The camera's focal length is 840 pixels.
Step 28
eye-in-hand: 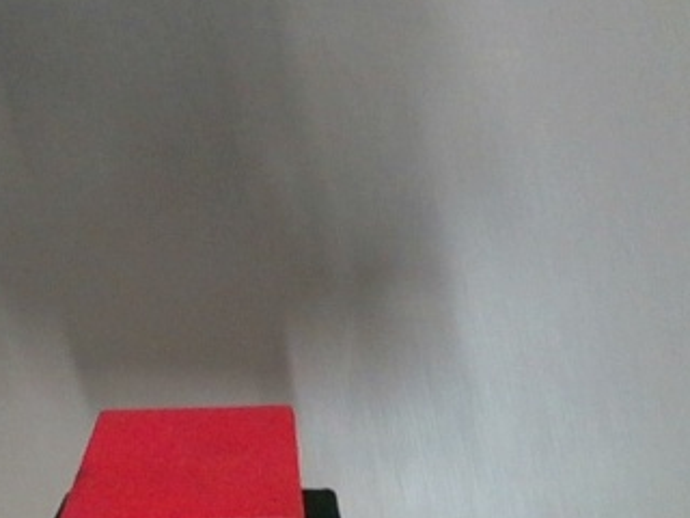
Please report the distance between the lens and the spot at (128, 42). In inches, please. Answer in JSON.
{"value_in": 7.5}

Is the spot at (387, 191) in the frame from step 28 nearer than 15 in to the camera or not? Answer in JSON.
{"value": true}

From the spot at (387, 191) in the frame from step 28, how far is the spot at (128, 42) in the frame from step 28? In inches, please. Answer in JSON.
{"value_in": 2.8}

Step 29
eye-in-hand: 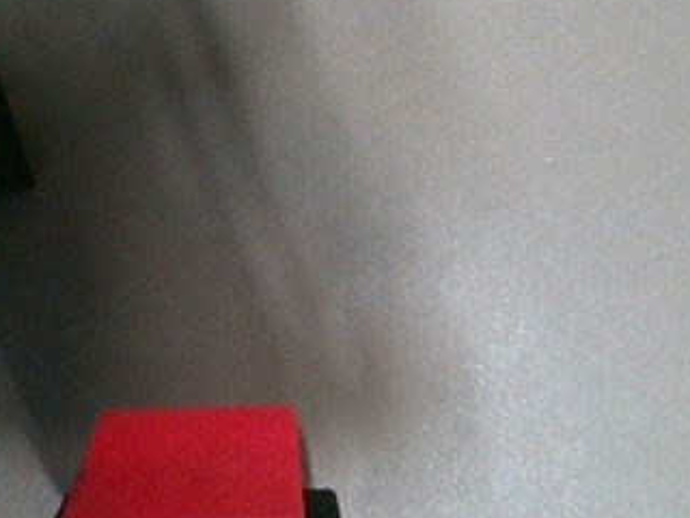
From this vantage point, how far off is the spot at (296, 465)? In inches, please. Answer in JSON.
{"value_in": 5.3}

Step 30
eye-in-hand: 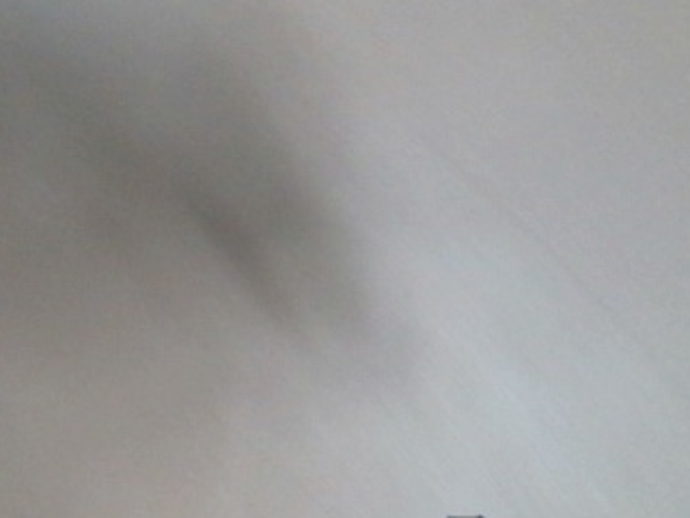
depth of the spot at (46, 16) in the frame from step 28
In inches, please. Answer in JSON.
{"value_in": 7.4}

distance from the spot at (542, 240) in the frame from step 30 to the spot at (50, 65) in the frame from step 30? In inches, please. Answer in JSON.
{"value_in": 6.3}

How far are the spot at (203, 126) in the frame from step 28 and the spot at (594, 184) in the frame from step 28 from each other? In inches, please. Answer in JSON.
{"value_in": 3.6}

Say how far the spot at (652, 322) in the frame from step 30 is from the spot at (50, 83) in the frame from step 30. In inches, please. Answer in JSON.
{"value_in": 7.9}

